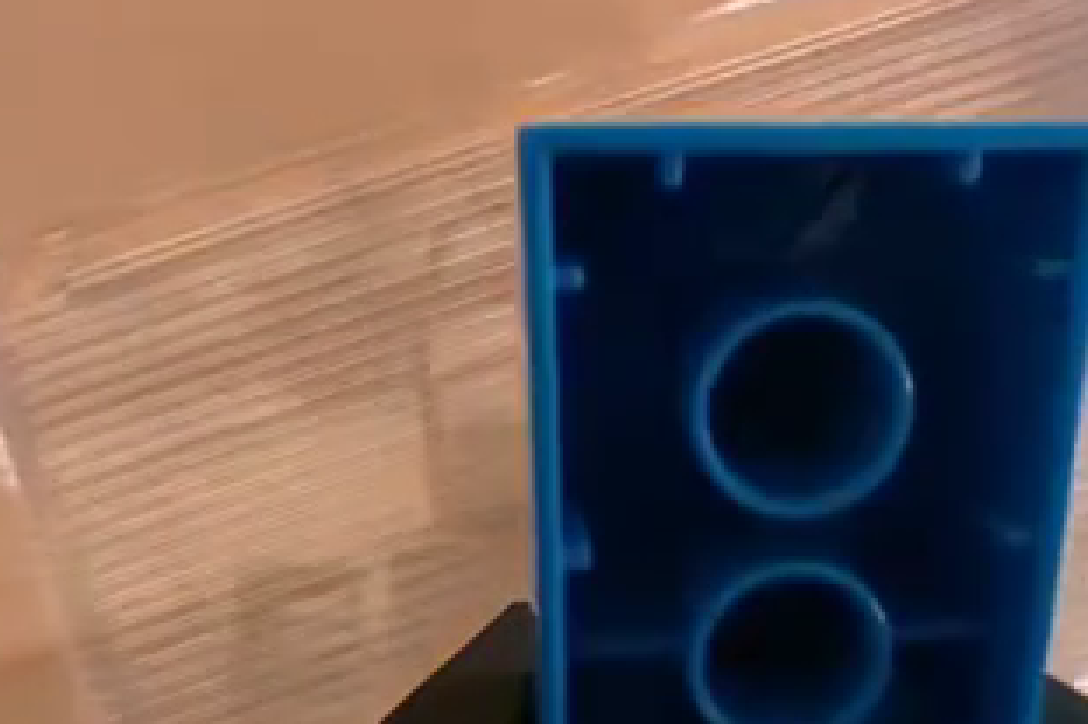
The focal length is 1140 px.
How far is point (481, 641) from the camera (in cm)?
9.5
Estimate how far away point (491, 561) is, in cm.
17.8
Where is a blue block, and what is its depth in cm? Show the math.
Pixel: (813, 285)
Edge pixels: (540, 605), (1051, 605)
Apparent span = 1051 − 540 = 511 px
Real span ≈ 3.2 cm
Depth = focal length × real span ÷ apparent span = 1140 × 3.2 ÷ 511 = 7.1 cm
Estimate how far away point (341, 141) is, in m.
0.178
